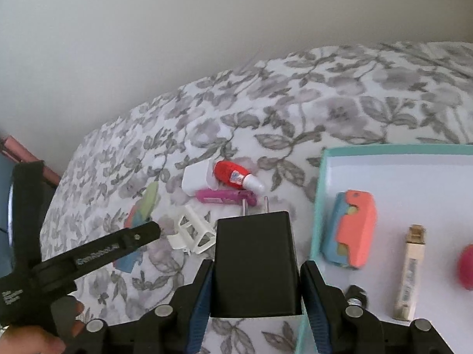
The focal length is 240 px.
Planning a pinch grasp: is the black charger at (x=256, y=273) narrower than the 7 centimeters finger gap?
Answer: yep
